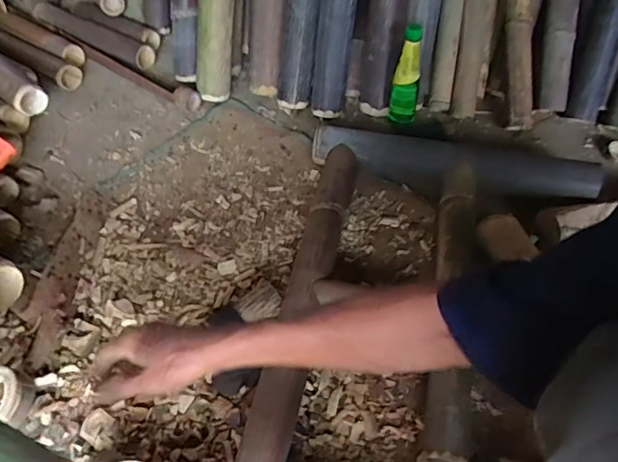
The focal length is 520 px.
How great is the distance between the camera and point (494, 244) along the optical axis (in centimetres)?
84.5

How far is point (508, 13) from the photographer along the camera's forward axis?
1.00 metres

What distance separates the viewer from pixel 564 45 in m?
1.04

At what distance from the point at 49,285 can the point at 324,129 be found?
508 millimetres

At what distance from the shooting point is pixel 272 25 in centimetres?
100.4

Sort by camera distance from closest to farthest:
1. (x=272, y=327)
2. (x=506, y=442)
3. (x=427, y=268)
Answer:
(x=272, y=327), (x=506, y=442), (x=427, y=268)

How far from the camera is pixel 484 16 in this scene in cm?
105.8

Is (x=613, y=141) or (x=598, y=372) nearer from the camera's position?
(x=598, y=372)

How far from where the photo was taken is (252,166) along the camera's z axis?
0.99 m

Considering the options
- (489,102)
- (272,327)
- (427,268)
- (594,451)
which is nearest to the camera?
(594,451)

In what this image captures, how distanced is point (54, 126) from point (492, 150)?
2.826ft

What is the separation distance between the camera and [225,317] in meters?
0.74

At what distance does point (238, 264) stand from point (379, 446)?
34.2 cm

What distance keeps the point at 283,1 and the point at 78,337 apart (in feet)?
2.33

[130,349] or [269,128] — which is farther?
[269,128]

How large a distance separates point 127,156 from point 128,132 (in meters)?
0.07

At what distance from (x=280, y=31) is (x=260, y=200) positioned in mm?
350

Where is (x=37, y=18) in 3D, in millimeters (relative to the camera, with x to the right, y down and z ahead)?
(-637, -501, 1226)

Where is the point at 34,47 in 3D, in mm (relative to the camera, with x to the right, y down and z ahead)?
(-590, -395, 1124)

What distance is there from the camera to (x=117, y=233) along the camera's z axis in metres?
0.87

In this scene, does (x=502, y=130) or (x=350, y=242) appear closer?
(x=350, y=242)

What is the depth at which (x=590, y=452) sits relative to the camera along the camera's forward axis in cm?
23.4

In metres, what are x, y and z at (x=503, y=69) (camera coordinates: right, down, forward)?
(0.412, -0.342, 1.083)
